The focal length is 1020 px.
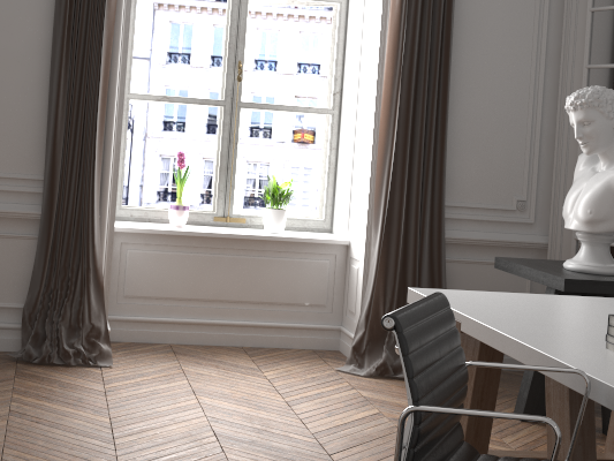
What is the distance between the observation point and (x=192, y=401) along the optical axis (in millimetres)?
4998

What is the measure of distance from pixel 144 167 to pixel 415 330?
23.2 ft

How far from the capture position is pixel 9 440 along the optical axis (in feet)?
13.6

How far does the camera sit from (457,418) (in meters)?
2.78

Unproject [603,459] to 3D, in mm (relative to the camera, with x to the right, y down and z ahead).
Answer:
(1069, 820, 3936)

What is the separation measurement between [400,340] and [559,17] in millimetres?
4392

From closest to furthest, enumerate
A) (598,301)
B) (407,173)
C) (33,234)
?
(598,301), (33,234), (407,173)

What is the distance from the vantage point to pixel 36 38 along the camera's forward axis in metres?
5.52

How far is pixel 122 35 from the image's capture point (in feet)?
18.4

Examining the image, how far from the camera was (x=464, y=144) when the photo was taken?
6.20 meters

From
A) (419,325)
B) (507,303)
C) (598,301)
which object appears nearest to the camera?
(419,325)

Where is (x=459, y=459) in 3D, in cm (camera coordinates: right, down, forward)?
(38, 57, 270)

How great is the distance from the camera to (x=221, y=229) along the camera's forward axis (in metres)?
6.38

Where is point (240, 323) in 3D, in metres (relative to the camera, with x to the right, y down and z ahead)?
(-0.41, 0.56, 6.32)

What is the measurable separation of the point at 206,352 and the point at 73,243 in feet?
3.55

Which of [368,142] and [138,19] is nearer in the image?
[368,142]

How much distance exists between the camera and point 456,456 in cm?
270

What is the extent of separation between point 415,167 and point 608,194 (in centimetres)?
127

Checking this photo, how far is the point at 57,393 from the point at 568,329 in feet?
8.34

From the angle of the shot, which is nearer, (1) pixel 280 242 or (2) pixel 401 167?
(2) pixel 401 167

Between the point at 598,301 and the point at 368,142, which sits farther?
the point at 368,142

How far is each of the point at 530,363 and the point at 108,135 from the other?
126 inches

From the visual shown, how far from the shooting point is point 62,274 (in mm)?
5589
